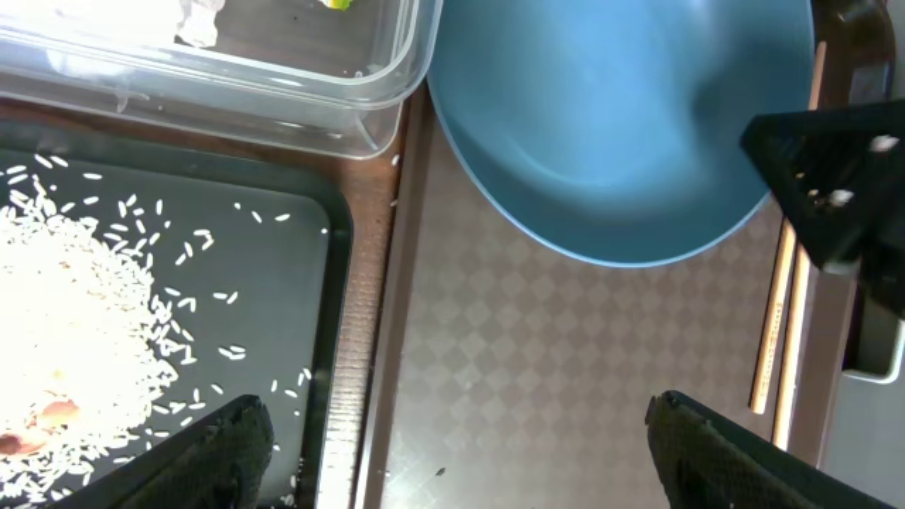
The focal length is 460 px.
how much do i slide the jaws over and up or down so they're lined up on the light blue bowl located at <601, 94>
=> Roughly 8.3 cm right and 4.0 cm up.
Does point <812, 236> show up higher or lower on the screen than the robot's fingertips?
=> In the 2D image, point <812, 236> appears higher than the robot's fingertips.
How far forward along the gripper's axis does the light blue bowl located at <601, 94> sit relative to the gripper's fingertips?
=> 20.2 cm in the pointing direction.
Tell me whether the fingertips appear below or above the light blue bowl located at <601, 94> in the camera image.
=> The fingertips appear below the light blue bowl located at <601, 94> in the camera image.
